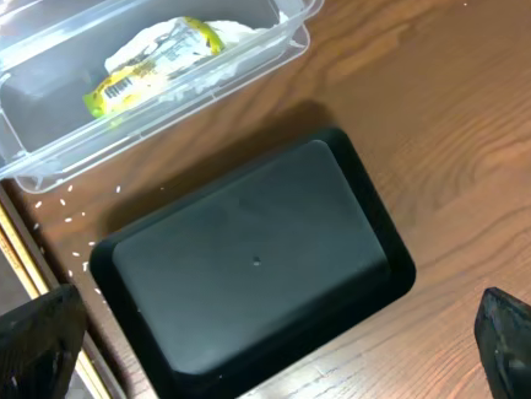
Compared with the fingertips, the black tray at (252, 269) sits off to the side by 2.5 cm to the left.
In the gripper's forward direction, the gap from the tips to the black tray measures 25.8 cm.
